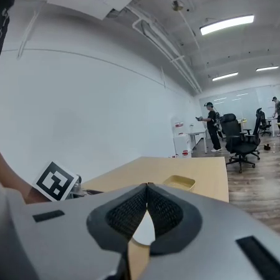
The depth gap between the shallow yellow rectangular dish near [177, 181] and the farther spot at pixel [183, 99] is 2413 mm.
In camera coordinates, the spot at pixel [191, 77] has a depth of 2559 mm.
Along the camera's viewing axis, the spot at pixel [224, 103] is 3233 mm out.
The distance from the spot at pixel [117, 78] to the shallow yellow rectangular dish near [177, 181] is 1307 mm.
The range from the camera to the spot at pixel [117, 78] is 1088 mm.
In camera coordinates, the spot at pixel [112, 162] has a depth of 998 mm.
The direct distance between the spot at pixel [191, 77] and the spot at pixel [112, 162] works out to 3540 mm.
